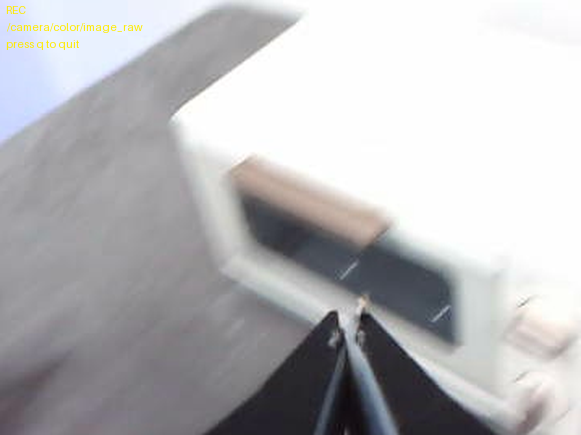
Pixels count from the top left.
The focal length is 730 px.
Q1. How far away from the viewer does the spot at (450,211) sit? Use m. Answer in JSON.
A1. {"result_m": 0.436}

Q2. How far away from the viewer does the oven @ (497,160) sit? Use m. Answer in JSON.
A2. {"result_m": 0.460}

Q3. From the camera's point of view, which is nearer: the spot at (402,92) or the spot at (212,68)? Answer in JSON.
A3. {"result": "spot at (402,92)"}

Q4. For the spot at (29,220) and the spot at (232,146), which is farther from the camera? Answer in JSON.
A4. {"result": "spot at (29,220)"}

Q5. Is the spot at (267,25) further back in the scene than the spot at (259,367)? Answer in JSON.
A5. {"result": true}

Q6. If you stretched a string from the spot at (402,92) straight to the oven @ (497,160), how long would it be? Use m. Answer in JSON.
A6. {"result_m": 0.106}

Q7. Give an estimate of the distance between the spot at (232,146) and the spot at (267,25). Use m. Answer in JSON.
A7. {"result_m": 0.586}

